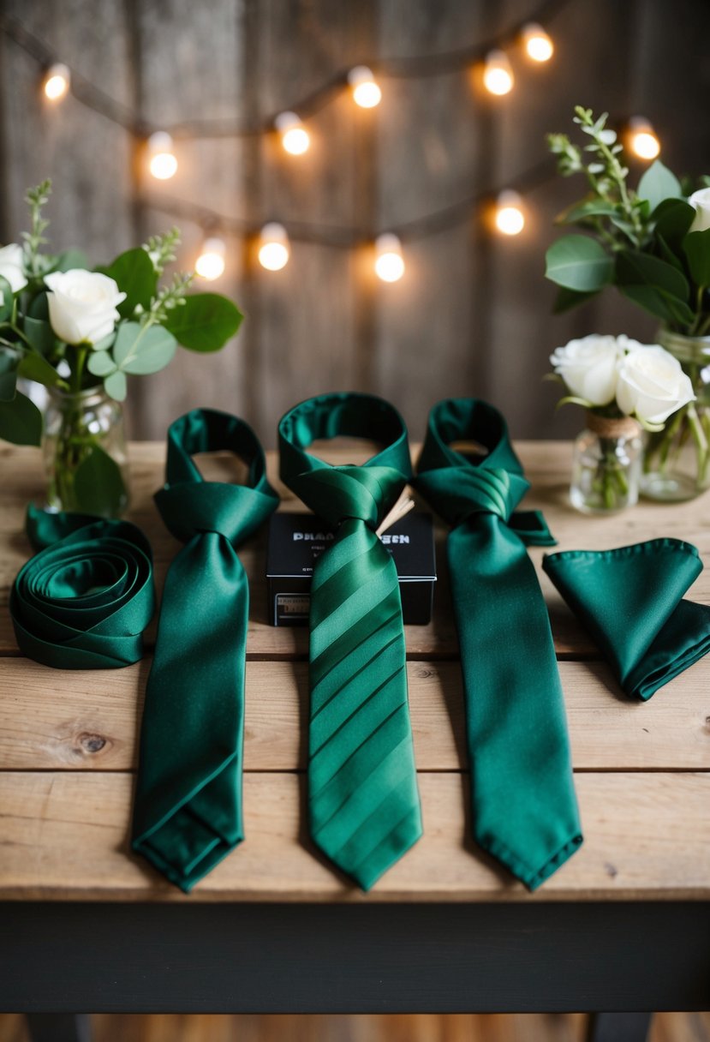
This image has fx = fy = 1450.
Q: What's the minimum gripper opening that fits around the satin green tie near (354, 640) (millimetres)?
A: 67 mm.
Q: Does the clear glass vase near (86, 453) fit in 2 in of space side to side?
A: No.
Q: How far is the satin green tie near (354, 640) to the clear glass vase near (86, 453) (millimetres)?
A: 311 mm.
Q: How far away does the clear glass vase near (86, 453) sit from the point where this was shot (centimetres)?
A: 125.7 cm.
